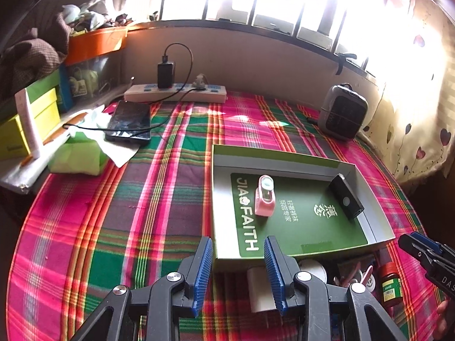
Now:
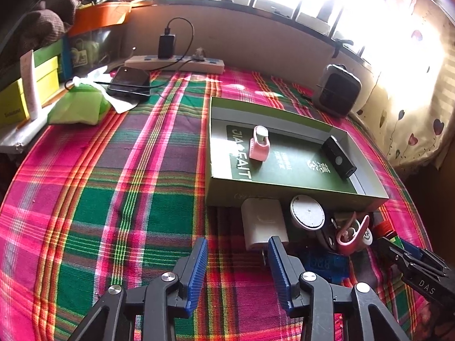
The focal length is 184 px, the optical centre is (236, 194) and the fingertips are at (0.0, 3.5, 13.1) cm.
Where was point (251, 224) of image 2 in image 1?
[255, 294]
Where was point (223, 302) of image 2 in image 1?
out of view
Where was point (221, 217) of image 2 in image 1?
[228, 284]
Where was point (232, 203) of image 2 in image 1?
[238, 269]
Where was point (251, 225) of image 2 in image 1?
[256, 295]
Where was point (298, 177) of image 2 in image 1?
[304, 229]
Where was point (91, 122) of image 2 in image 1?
[92, 173]
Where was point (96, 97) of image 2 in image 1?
[94, 148]
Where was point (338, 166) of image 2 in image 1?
[346, 207]
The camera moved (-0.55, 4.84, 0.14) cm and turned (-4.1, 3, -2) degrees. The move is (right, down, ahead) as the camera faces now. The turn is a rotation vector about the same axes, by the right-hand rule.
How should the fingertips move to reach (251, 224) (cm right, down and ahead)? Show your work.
Match in image 1: (255, 294)
Lens distortion: too large to triangulate
Depth by eye ≈ 13.8 cm
Right of the camera = (x − centre x) × depth / focal length = (251 − 236) × 13.8 / 184 = 1.1 cm
Down from the camera = (y − centre y) × depth / focal length = (224 − 194) × 13.8 / 184 = 2.2 cm
Offset = (right, down, depth) − fingertips = (1.1, 2.2, 13.8) − (0.0, 3.5, 13.1) = (1.1, -1.3, 0.7) cm
Between the fingers? maybe
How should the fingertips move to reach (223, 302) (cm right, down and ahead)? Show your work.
Match in image 1: out of view, so can't triangulate
Depth by eye ≈ 11.4 cm
Right of the camera ≈ -0.9 cm
Down from the camera ≈ 7.7 cm
Offset = (right, down, depth) − fingertips = (-0.9, 7.7, 11.4) − (0.0, 3.5, 13.1) = (-0.9, 4.2, -1.7) cm
Between the fingers? no
